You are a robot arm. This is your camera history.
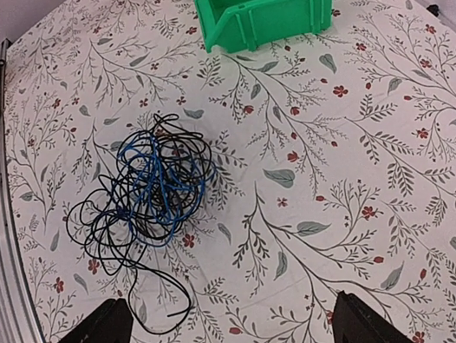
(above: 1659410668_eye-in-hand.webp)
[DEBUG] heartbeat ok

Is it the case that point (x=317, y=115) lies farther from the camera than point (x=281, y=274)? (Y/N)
Y
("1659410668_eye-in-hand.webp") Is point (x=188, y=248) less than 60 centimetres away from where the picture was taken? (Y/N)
Y
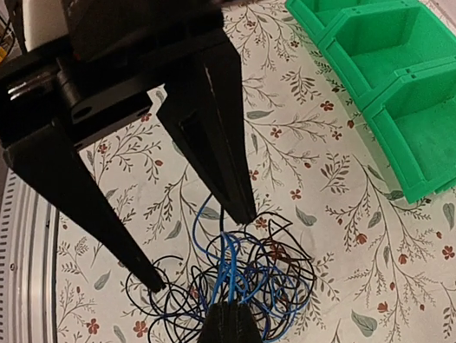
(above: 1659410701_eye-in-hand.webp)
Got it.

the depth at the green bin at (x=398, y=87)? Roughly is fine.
27 centimetres
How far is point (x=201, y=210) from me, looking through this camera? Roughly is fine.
33 centimetres
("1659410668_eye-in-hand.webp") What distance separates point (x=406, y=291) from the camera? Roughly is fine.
23 centimetres
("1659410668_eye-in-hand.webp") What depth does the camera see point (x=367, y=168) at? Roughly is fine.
28 centimetres
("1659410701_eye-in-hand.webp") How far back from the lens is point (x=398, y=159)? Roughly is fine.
28 centimetres
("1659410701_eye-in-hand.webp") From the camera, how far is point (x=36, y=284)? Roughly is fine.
32 centimetres
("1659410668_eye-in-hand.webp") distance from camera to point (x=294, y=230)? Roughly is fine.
28 centimetres
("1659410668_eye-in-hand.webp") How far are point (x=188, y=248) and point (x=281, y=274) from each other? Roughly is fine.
10 centimetres
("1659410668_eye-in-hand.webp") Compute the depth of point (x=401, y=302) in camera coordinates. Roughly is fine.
23 centimetres
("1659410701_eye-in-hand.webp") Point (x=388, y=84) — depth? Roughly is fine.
28 centimetres
